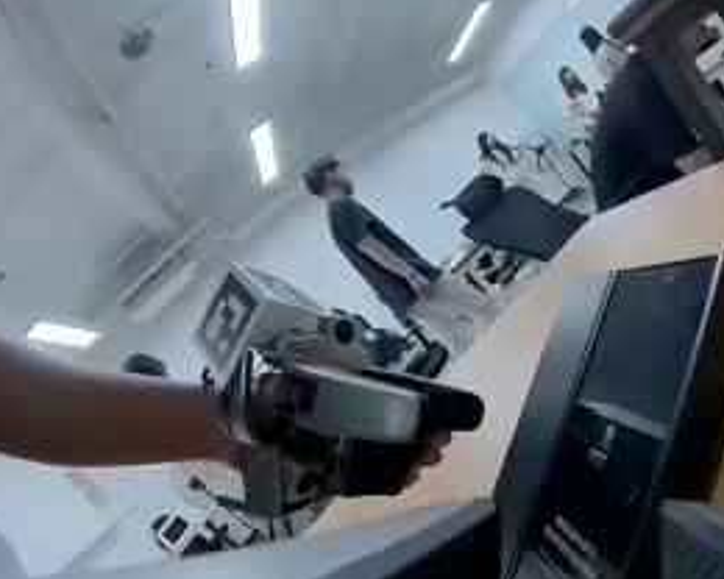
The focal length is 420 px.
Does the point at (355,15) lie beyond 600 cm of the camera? No.
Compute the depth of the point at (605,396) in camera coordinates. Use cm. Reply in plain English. 14 cm.
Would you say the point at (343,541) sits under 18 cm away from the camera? Yes.
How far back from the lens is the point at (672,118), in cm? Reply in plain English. About 92 cm.
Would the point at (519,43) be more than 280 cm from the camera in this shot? Yes.
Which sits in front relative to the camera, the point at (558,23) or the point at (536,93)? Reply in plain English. The point at (558,23) sits closer.
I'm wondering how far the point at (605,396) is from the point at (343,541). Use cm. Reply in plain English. Approximately 11 cm.
